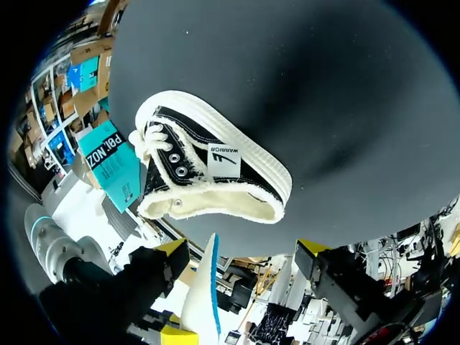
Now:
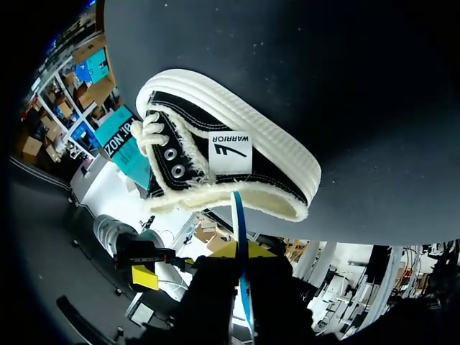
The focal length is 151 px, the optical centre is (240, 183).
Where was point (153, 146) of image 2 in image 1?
[158, 150]
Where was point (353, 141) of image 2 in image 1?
[315, 152]
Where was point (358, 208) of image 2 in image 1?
[326, 210]
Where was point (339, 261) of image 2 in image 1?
hidden
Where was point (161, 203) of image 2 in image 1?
[165, 197]
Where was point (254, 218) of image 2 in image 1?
[228, 239]
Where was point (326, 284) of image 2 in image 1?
[304, 308]
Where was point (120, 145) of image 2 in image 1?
[102, 159]
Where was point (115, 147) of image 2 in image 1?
[97, 160]
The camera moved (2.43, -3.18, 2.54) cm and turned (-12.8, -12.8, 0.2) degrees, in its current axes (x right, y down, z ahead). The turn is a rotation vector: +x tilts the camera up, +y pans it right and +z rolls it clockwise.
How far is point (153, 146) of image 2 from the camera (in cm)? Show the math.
Same point in image 1: (158, 150)
Lens distortion: too large to triangulate
Depth ≈ 11.8 cm
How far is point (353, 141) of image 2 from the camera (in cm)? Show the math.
Same point in image 1: (315, 152)
Lens distortion: too large to triangulate
Depth ≈ 9.1 cm
